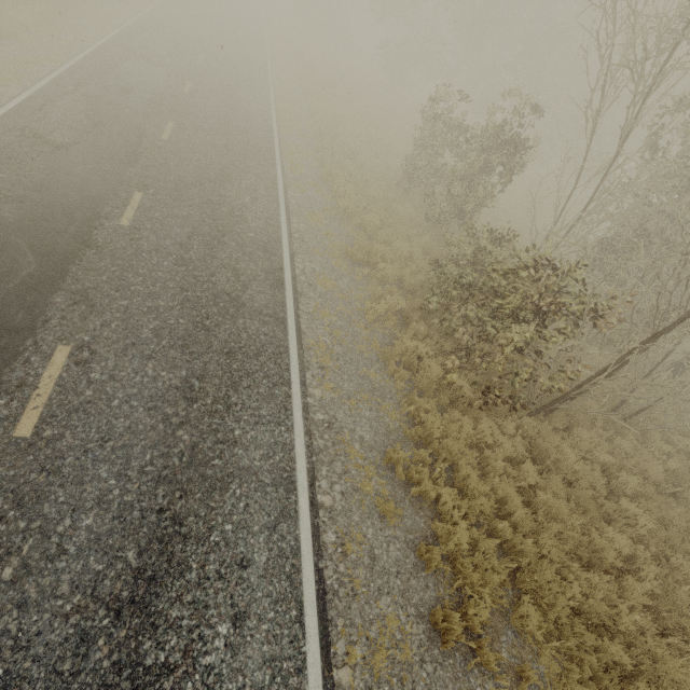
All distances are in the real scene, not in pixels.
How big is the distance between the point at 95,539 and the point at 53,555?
1.22ft

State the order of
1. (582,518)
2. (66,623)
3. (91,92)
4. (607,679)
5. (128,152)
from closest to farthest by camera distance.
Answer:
(66,623)
(607,679)
(582,518)
(128,152)
(91,92)

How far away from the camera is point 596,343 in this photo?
39.5 feet

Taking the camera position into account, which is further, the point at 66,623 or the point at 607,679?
the point at 607,679

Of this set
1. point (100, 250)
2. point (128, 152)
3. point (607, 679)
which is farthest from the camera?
point (128, 152)

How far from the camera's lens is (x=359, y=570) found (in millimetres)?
4938

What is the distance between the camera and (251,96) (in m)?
16.7

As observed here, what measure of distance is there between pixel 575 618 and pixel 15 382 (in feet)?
29.7

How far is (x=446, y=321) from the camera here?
8.91m

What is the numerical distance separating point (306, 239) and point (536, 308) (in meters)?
6.46

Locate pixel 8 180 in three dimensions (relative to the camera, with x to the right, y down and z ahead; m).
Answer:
(-7.09, -3.46, 7.26)

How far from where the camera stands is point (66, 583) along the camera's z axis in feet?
11.9

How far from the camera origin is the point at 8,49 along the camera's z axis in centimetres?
1163

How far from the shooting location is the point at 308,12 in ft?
111

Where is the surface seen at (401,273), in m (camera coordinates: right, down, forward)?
(1.75, -2.21, 10.65)

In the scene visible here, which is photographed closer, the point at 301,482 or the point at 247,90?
the point at 301,482

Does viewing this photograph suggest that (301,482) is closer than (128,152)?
Yes

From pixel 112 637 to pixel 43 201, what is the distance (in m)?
8.03

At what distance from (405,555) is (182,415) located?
404cm

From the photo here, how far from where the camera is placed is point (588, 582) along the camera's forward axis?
241 inches

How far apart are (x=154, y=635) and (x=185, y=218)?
8.07 meters

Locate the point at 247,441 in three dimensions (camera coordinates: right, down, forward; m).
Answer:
(-1.52, 1.51, 5.39)

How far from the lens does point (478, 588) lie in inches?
198
